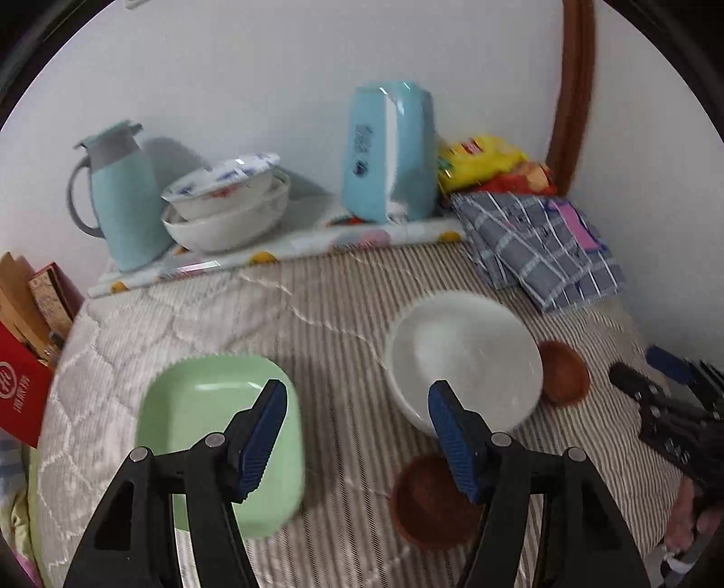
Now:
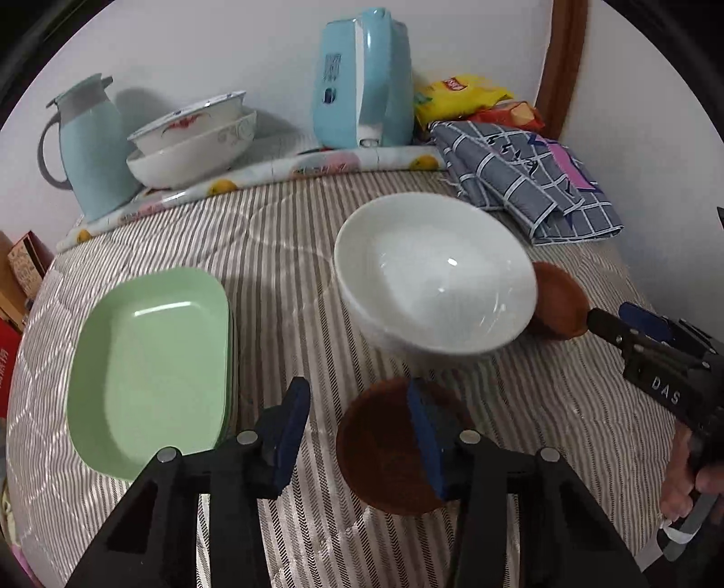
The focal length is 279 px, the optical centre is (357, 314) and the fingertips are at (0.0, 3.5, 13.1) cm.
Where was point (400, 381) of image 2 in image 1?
[435, 455]
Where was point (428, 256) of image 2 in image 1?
[458, 345]
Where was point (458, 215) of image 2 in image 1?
[483, 311]
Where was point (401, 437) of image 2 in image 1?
[441, 488]
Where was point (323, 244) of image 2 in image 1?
[363, 327]
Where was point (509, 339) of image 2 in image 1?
[520, 420]
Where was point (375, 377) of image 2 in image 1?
[414, 451]
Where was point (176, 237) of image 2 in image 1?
[220, 306]
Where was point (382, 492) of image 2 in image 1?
[422, 534]
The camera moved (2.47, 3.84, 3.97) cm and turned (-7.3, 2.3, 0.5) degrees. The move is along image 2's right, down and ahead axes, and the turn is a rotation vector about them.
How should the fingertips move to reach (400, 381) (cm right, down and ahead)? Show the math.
Match in image 1: (435, 455)
Lens distortion: too large to triangulate
Estimated depth ≈ 14.1 cm
Right of the camera = (x − centre x) × depth ÷ focal length = (400 − 357) × 14.1 ÷ 279 = 2.2 cm
Down from the camera = (y − centre y) × depth ÷ focal length = (381 − 314) × 14.1 ÷ 279 = 3.4 cm
From the fingertips = (right, down, depth) − fingertips = (2.2, 3.4, 14.1) − (0.0, 3.5, 13.1) = (2.2, -0.1, 1.0) cm
Would the fingertips close on that exact spot? maybe
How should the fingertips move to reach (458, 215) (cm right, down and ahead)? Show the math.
Match in image 1: (483, 311)
Lens distortion: too large to triangulate
Estimated depth ≈ 18.0 cm
Right of the camera ≈ 7.1 cm
Down from the camera ≈ -7.0 cm
From the fingertips = (right, down, depth) − fingertips = (7.1, -7.0, 18.0) − (0.0, 3.5, 13.1) = (7.1, -10.5, 4.9) cm
Would the fingertips close on that exact spot? no
